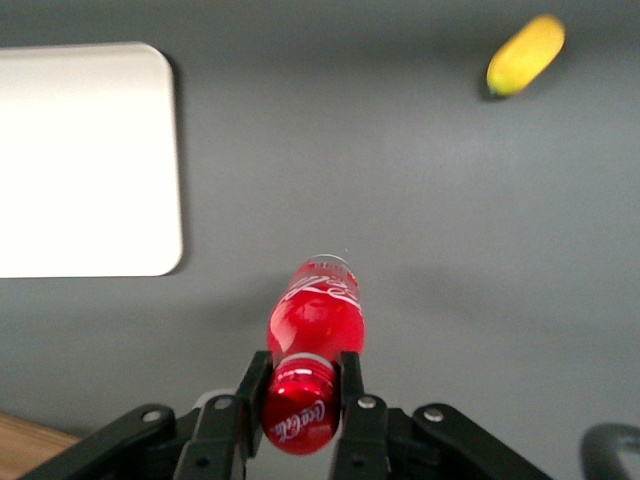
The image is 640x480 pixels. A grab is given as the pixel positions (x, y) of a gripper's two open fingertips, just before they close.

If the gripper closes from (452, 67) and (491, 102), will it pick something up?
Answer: No

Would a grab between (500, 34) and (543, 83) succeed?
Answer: Yes

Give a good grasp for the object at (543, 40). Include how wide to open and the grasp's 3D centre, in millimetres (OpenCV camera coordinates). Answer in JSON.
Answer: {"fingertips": [[497, 38], [541, 81]], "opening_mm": 65, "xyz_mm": [205, -190, 402]}

